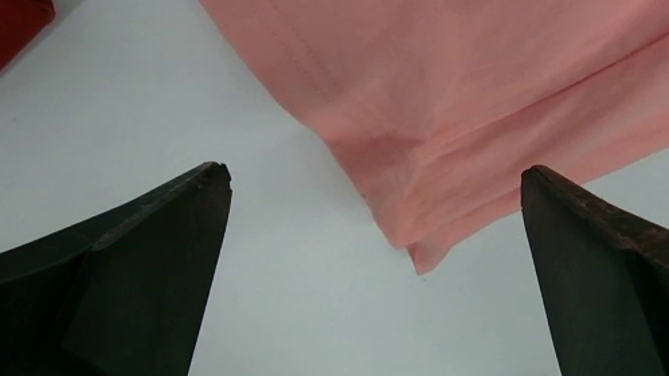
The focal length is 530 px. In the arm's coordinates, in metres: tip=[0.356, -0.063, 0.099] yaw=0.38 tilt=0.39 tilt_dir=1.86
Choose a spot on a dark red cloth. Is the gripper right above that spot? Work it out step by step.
Dark red cloth: pixel (8, 6)
Spot straight below the gripper: (375, 63)
Offset right in the picture ≈ -0.126 m
Offset up in the picture ≈ 0.033 m
Picture right, in the arm's axes = (cos(yaw), sin(yaw)) = (cos(0.38), sin(0.38)) = (0.929, 0.371)
Picture up, in the arm's axes = (-sin(yaw), cos(yaw)) = (-0.371, 0.929)
Move = offset right × picture right + offset up × picture up = -0.126 × (0.929, 0.371) + 0.033 × (-0.371, 0.929) = (-0.129, -0.016) m
Target = tip + move = (0.356, -0.063) + (-0.129, -0.016) = (0.227, -0.079) m
Distance to move = √((-0.129)² + (-0.016)²) = 0.130 m
Lined up (within 0.02 m)? 0.130 ≥ 0.02, so no
